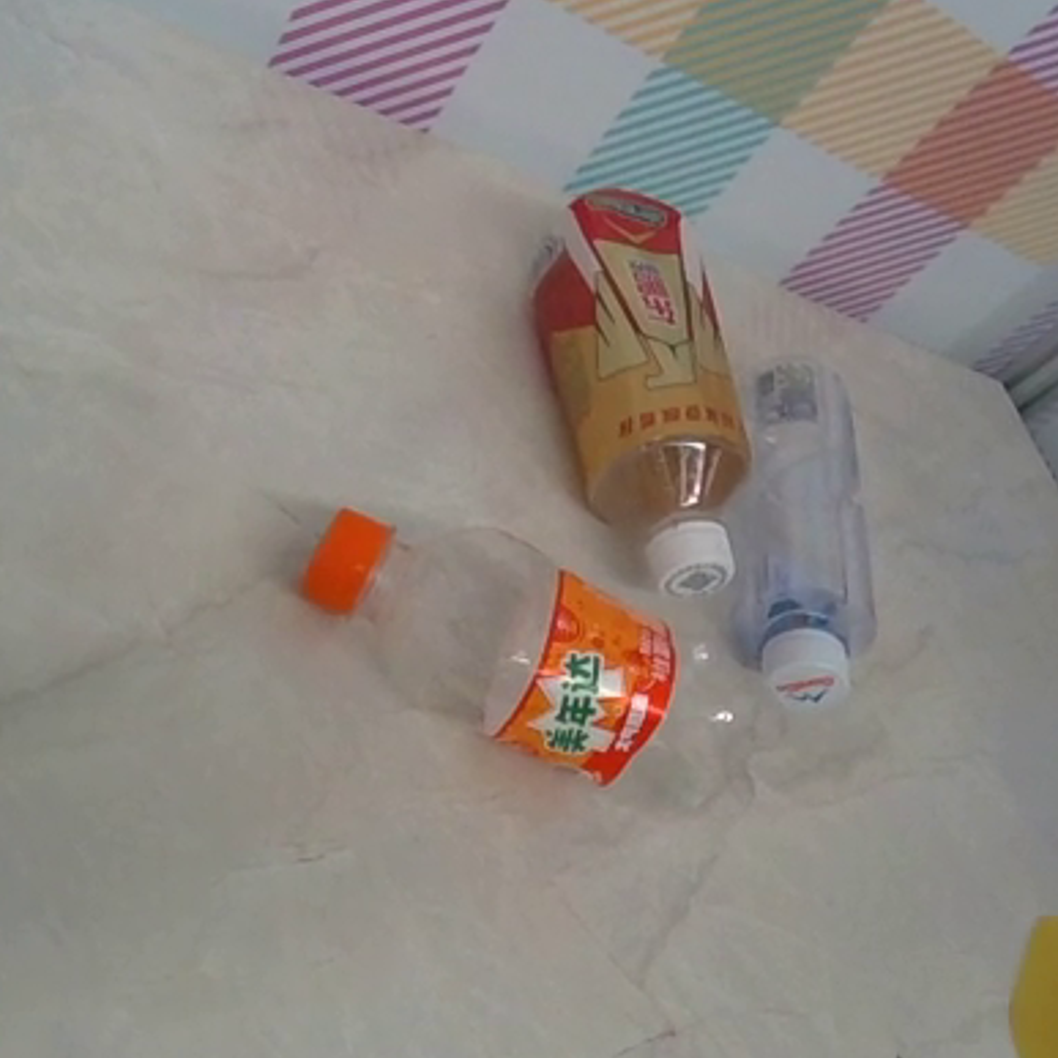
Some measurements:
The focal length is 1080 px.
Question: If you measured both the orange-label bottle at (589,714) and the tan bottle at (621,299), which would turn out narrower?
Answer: orange-label bottle

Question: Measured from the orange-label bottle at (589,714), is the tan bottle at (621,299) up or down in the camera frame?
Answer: up

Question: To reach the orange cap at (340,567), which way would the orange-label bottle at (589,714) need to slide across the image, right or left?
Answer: left

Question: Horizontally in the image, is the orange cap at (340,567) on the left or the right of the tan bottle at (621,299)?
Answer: left

